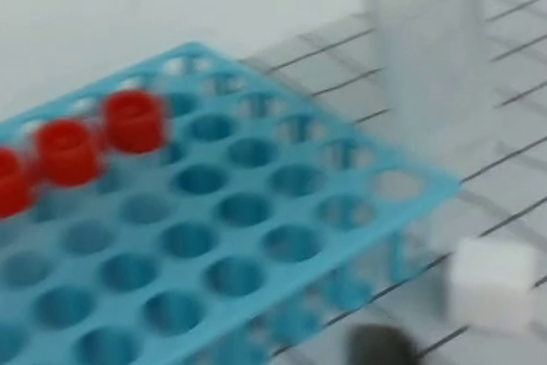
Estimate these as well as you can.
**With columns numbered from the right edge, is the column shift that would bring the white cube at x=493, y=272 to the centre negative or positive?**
positive

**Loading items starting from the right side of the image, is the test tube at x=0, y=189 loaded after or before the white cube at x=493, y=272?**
after

